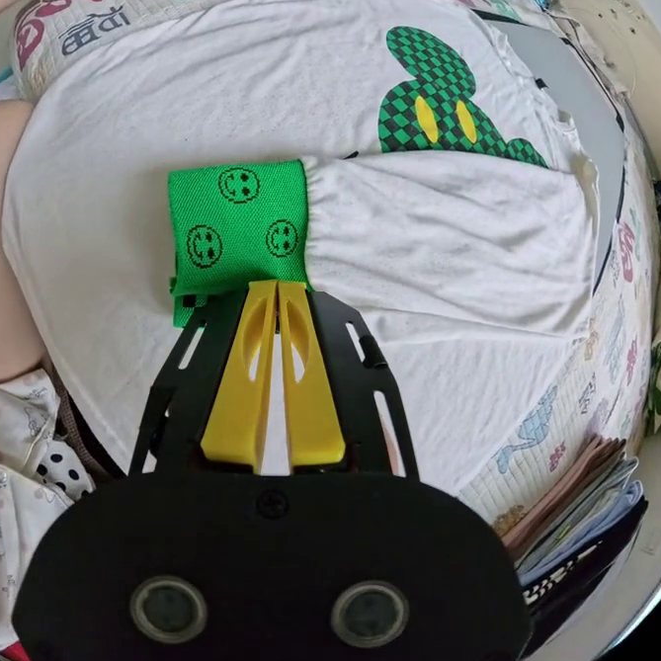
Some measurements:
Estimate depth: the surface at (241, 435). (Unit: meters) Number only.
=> 0.064
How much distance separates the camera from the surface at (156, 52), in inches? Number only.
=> 6.1
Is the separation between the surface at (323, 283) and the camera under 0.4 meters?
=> Yes.
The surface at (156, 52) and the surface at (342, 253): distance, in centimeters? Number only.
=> 30.0
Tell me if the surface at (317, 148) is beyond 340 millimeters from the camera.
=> No.
